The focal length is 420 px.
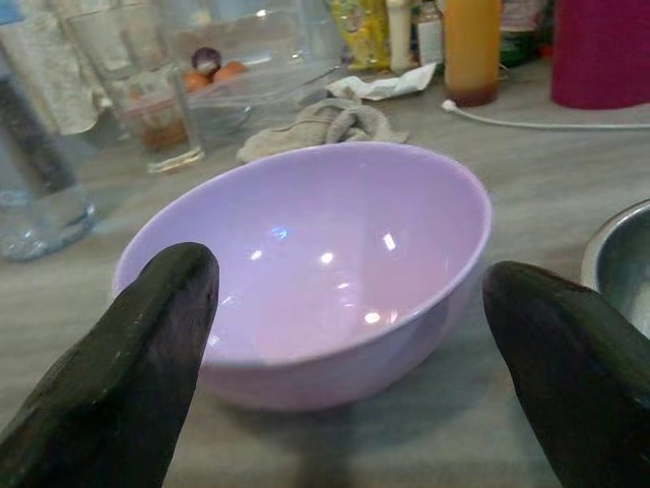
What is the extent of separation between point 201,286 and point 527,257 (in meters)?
0.165

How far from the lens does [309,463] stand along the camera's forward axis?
0.138m

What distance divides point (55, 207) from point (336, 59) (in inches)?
16.28

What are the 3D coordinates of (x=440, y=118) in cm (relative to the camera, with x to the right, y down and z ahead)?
(10.6, -11.8, 38.8)

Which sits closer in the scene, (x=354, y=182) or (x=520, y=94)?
(x=354, y=182)

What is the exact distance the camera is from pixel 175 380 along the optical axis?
7.4cm

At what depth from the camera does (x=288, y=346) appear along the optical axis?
0.572ft

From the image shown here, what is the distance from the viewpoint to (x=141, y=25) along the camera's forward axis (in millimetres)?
347

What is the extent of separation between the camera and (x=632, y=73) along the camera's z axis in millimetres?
316

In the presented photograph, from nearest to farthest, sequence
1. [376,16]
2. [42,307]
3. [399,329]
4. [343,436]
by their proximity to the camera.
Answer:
[399,329], [343,436], [42,307], [376,16]

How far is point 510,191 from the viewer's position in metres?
0.256

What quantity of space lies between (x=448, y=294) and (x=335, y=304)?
0.088 meters

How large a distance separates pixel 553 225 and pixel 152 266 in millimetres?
206

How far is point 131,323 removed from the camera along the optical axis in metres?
0.065

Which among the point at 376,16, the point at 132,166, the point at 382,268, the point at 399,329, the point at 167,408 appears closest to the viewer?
the point at 167,408

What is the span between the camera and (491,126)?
34.9 cm

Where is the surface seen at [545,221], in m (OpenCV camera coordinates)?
(0.118, -0.013, 0.222)

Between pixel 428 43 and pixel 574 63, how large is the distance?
0.208 m

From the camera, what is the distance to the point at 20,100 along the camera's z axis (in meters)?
0.293

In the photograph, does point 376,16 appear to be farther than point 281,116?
Yes

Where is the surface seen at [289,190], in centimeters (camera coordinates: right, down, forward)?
(-1.9, -2.8, 21.4)

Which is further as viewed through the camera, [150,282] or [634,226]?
[634,226]

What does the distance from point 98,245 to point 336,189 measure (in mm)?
211
